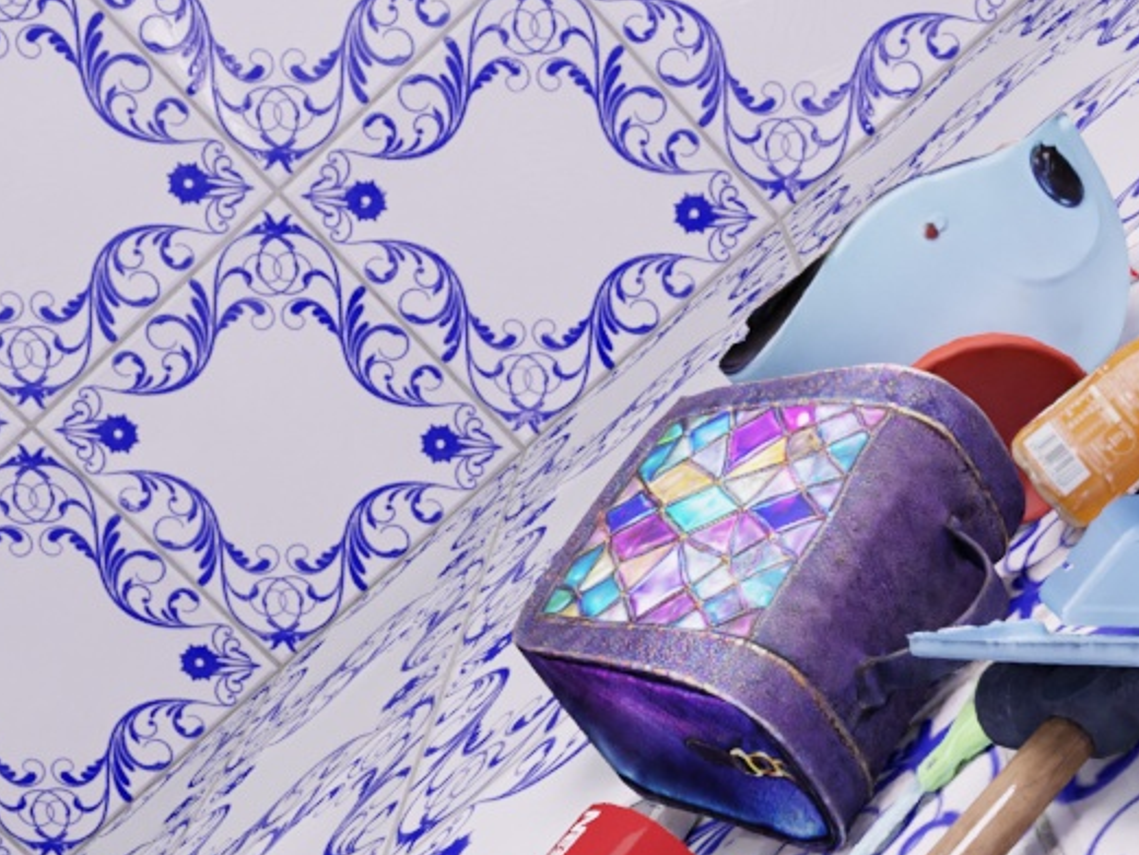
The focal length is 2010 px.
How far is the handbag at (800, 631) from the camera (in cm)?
95.6
